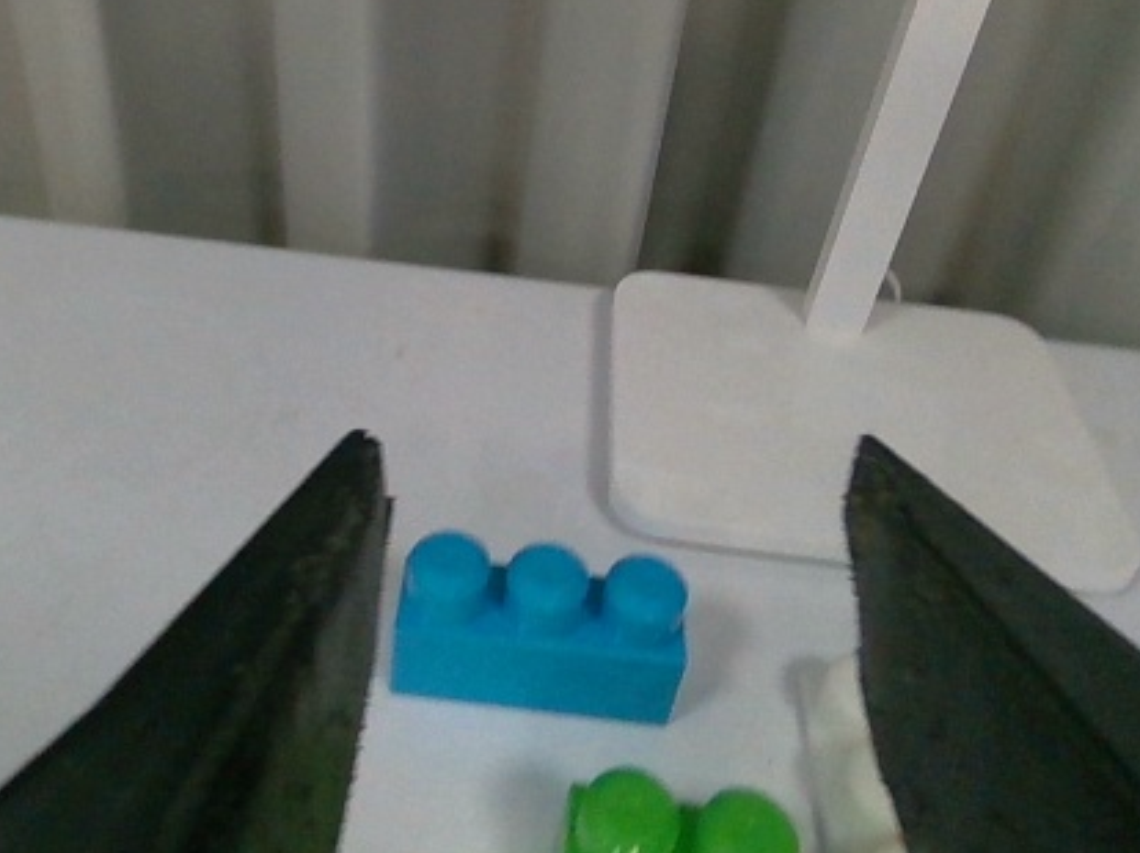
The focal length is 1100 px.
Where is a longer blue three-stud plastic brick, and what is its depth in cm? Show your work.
Location: (532, 634)
Endpoints: (400, 609), (684, 644)
Apparent size = √((684 - 400)² + (644 - 609)²) = 286 px
Actual size ≈ 9.3 cm
Distance = focal length × actual size / apparent size = 1100 × 9.3 / 286 = 35.8 cm
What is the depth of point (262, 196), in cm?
66.9
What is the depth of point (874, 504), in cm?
9.2
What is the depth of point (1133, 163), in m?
0.574
